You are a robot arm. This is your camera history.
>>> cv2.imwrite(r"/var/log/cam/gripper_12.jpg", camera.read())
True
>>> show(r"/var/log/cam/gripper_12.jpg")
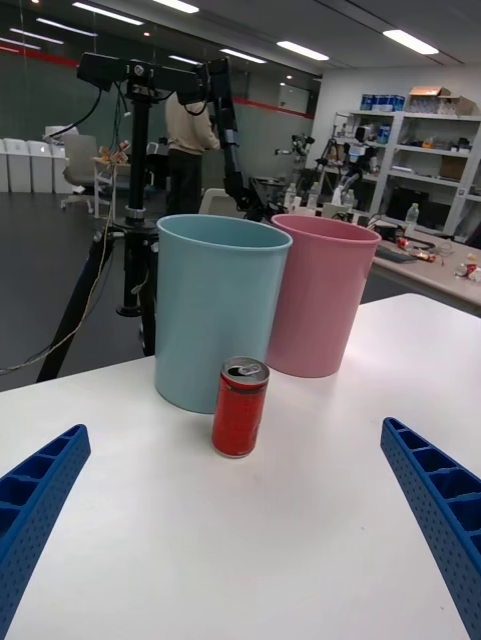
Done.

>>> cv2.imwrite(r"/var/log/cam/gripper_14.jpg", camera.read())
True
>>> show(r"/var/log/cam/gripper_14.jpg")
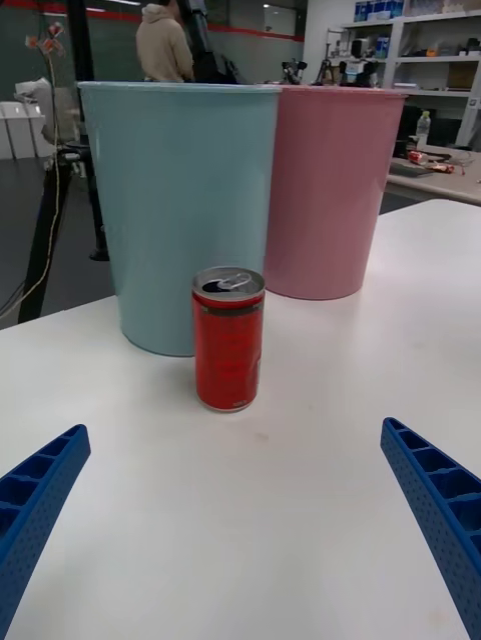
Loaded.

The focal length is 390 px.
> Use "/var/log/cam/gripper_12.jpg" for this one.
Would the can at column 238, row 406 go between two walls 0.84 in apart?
Nope.
